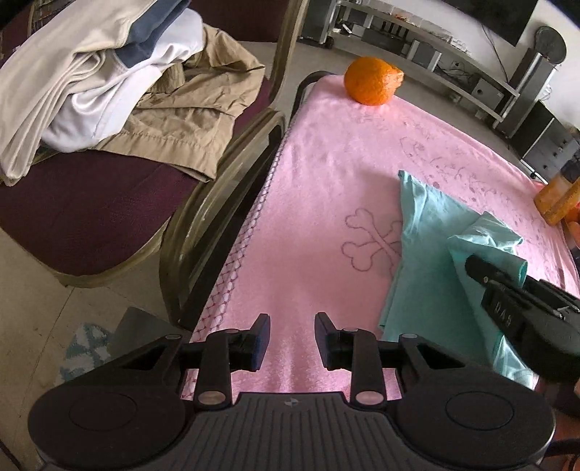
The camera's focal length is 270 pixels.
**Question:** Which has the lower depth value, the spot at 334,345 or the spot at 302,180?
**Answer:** The spot at 334,345.

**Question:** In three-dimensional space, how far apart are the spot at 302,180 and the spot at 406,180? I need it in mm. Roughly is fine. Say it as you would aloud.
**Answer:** One hundred thirty millimetres.

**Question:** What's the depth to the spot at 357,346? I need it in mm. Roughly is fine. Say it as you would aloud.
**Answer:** Eighty-seven millimetres.

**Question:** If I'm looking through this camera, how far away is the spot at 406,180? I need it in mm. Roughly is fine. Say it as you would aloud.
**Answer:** Two hundred ninety-eight millimetres.

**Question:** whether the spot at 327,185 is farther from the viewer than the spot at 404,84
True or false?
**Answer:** False.

